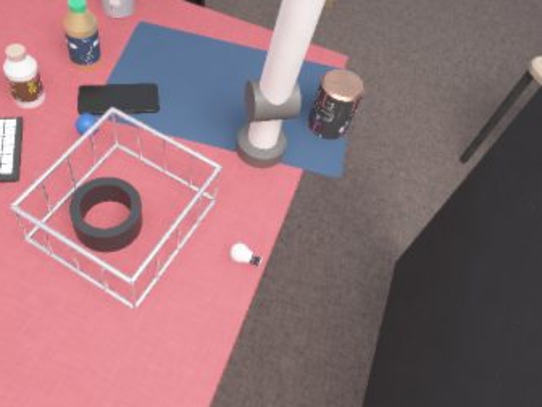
What is the depth separation between the phone at (120,97) and the spot at (197,25), the farther of the two? About 15.1 cm
Looking at this photo, is the spot at (242,42) or the can at (334,104) farther from where the picture was taken? The spot at (242,42)
quick check: the spot at (326,105) or the spot at (337,2) closer to cam? The spot at (326,105)
The spot at (57,70) is how far from the camera? About 94.4 cm
